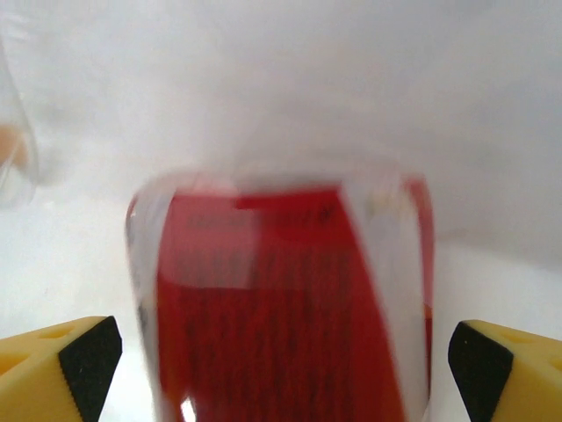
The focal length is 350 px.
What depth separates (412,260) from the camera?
0.120 m

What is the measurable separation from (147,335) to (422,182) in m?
0.121

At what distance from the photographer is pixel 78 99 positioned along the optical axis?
0.435ft

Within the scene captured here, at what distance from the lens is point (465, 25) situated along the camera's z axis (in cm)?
11.4

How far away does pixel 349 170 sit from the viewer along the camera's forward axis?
4.85 inches

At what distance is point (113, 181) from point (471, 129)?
132 millimetres

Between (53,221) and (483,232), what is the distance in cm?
16.4

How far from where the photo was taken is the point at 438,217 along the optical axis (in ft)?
0.398

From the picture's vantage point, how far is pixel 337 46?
12.0 centimetres

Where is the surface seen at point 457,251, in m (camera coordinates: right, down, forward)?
(0.063, 0.014, 0.122)

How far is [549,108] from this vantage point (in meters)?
0.114

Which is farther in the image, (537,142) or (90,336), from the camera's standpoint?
(537,142)

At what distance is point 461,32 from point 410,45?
0.055ft

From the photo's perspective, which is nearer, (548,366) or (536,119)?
(548,366)

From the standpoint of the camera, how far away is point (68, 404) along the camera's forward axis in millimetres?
74

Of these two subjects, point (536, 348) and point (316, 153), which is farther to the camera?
point (316, 153)

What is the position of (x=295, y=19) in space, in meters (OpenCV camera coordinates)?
(0.006, -0.067, 0.120)
